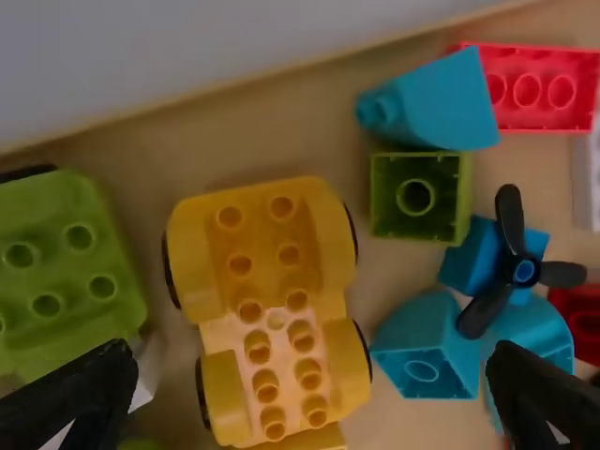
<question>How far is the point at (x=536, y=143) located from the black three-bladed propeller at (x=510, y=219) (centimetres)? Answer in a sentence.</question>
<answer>The 3D distance between the point at (x=536, y=143) and the black three-bladed propeller at (x=510, y=219) comes to 4.9 centimetres.</answer>
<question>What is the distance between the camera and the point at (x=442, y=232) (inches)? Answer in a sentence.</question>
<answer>From the lens, the point at (x=442, y=232) is about 5.1 inches away.</answer>
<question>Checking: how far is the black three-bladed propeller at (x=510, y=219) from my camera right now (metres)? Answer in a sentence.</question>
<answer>Seen from the camera, the black three-bladed propeller at (x=510, y=219) lies at a depth of 0.139 metres.</answer>
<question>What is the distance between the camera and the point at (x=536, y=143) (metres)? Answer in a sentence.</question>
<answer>The distance from the camera to the point at (x=536, y=143) is 0.162 metres.</answer>
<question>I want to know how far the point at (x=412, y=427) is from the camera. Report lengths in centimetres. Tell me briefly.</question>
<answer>The point at (x=412, y=427) is at a depth of 18.1 centimetres.</answer>
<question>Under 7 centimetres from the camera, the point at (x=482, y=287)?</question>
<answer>no</answer>
